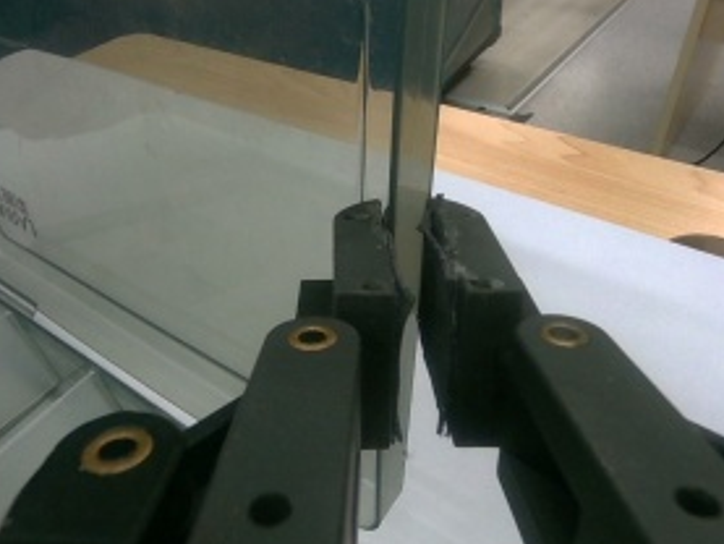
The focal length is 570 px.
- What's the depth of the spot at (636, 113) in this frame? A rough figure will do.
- Depth: 166 cm.
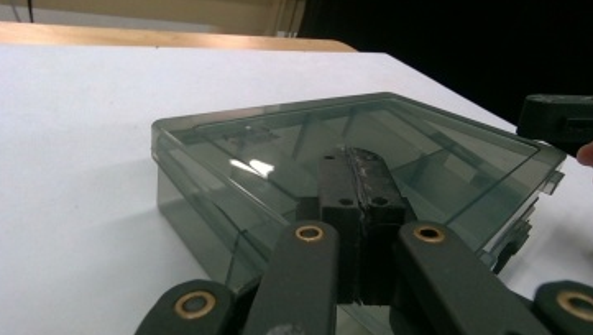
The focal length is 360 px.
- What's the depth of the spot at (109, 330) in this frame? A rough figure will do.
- Depth: 13 cm.
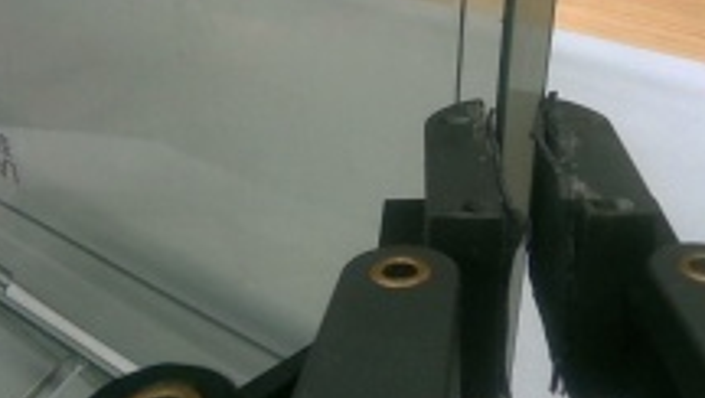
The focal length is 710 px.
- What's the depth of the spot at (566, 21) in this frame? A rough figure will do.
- Depth: 31 cm.
